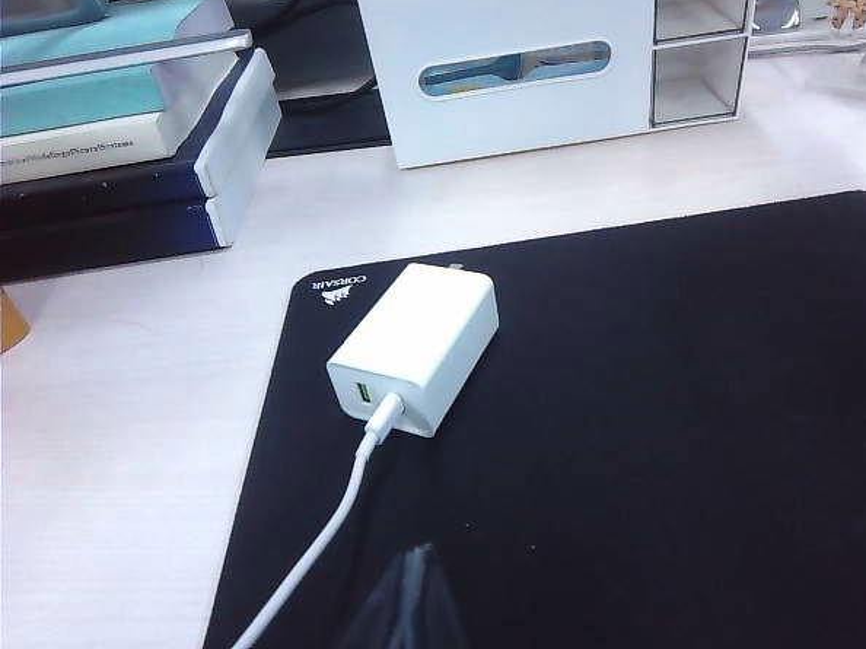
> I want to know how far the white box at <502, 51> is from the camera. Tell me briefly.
Estimated at 40.7 centimeters.
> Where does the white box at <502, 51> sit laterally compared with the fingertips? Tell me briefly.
Just about 1.8 centimeters right.
